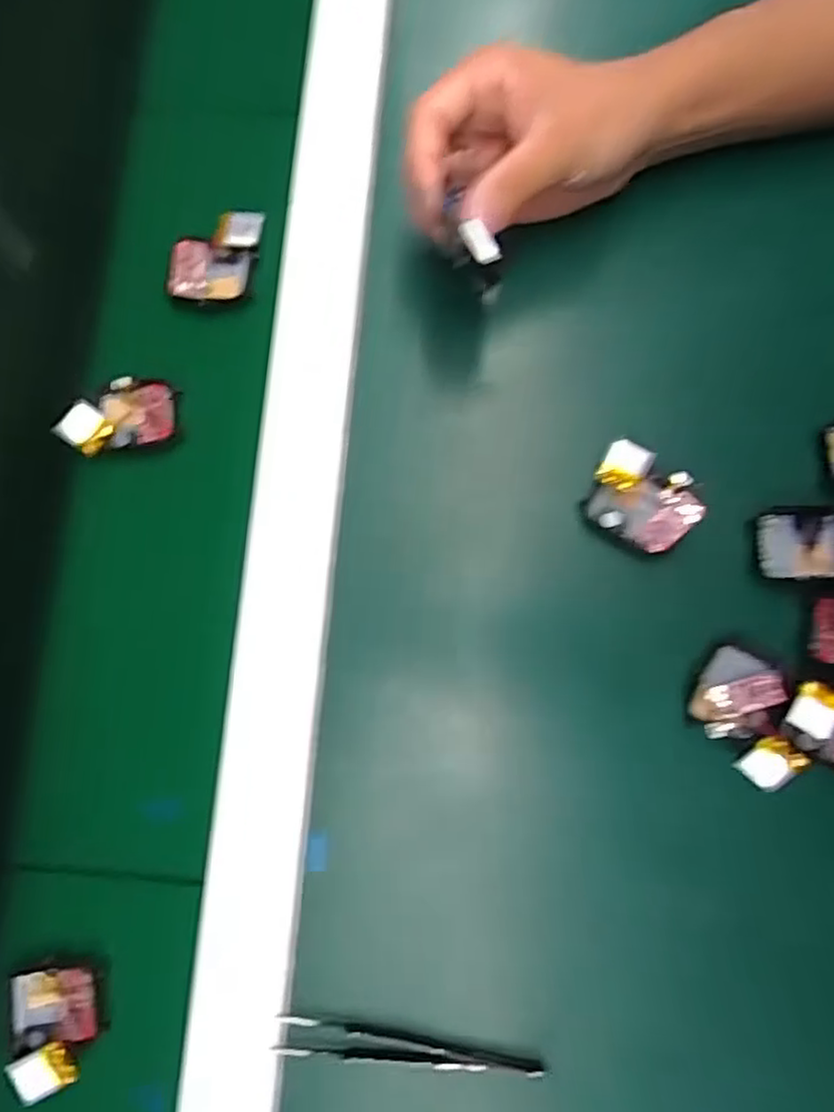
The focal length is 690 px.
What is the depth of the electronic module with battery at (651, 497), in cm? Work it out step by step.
Edges: (598, 465), (700, 523)
Physical span across the view ~ 5.7 cm
Apparent span = sqrt((700 - 598)**2 + (523 - 465)**2) = 117 px
Depth = focal length * physical span / apparent span = 690 * 5.7 / 117 = 33.6 cm
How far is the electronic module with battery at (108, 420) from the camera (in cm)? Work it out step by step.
Edges: (52, 428), (177, 409)
Physical span across the view ~ 6.4 cm
Apparent span = sqrt((177 - 52)**2 + (428 - 409)**2) = 126 px
Depth = focal length * physical span / apparent span = 690 * 6.4 / 126 = 35.0 cm
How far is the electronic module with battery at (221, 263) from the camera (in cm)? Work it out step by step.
Edges: (169, 256), (257, 256)
Physical span across the view ~ 4.7 cm
Apparent span = 257 - 169 = 88 px
Depth = focal length * physical span / apparent span = 690 * 4.7 / 88 = 36.9 cm
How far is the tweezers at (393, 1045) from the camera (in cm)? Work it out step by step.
Edges: (281, 1034), (543, 1059)
Physical span across the view ~ 11.4 cm
Apparent span = sqrt((543 - 281)**2 + (1059 - 1034)**2) = 263 px
Depth = focal length * physical span / apparent span = 690 * 11.4 / 263 = 29.9 cm
